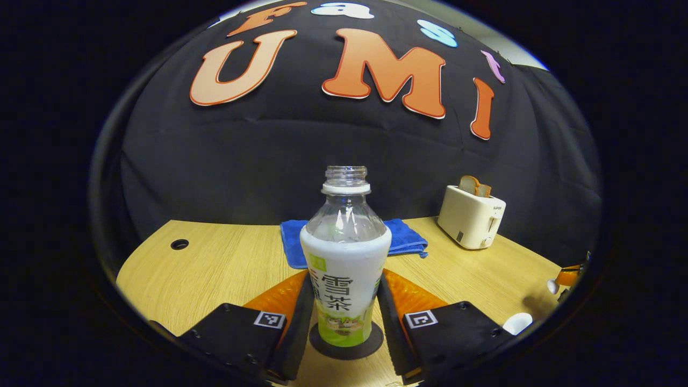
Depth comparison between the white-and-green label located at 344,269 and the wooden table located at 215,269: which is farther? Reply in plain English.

The wooden table is farther.

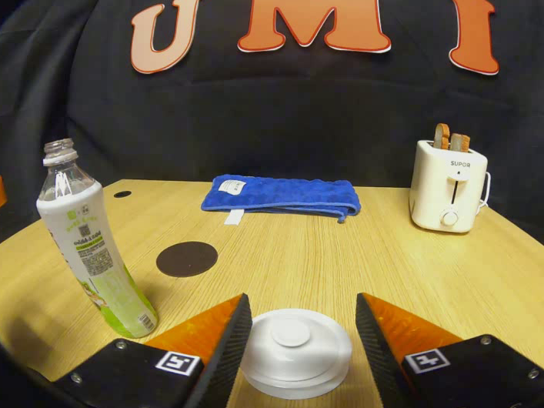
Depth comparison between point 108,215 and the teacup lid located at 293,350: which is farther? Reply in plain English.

Point 108,215 is farther.

